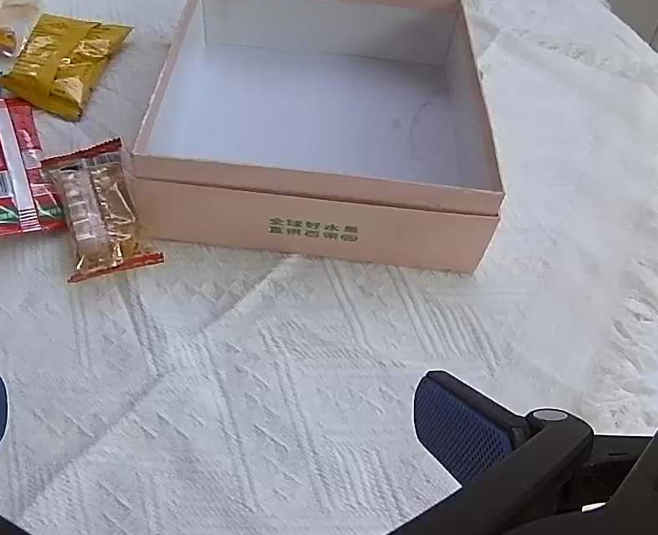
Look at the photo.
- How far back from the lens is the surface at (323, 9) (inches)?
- 17.8 in.
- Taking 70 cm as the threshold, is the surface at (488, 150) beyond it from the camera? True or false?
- False.
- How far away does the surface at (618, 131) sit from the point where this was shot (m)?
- 0.469 m.
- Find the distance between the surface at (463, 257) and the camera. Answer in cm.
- 36.5 cm.
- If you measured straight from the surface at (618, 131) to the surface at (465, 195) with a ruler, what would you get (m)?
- 0.229 m.
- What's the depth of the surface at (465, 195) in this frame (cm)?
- 32.8 cm.
